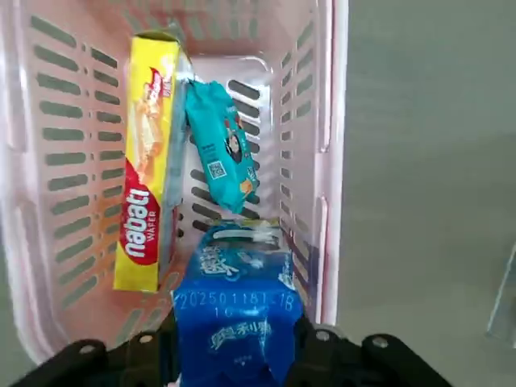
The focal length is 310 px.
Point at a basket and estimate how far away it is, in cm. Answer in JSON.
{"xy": [322, 120], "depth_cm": 18.4}
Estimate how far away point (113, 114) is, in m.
0.286
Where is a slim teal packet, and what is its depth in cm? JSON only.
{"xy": [218, 149], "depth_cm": 28.1}
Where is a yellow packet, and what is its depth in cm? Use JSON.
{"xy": [149, 201], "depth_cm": 23.7}
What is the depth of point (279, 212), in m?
0.329
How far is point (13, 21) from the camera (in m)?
0.172
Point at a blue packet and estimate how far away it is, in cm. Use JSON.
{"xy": [236, 318], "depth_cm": 12.5}
